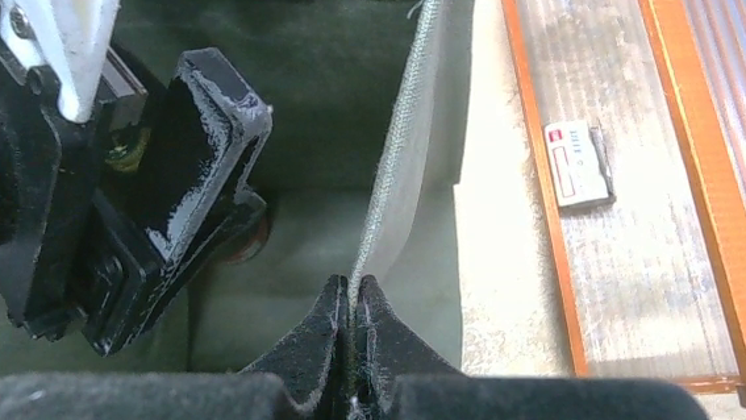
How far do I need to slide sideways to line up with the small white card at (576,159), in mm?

Compared with the fingertips, the small white card at (576,159) sits off to the side by 174 mm right.

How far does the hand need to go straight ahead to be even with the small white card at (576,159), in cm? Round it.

Measured along the approach axis, the fingertips are short of the small white card at (576,159) by 22 cm.

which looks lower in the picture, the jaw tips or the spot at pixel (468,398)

The spot at pixel (468,398) is lower in the picture.

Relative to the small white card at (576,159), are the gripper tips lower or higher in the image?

In the image, the gripper tips appear lower than the small white card at (576,159).

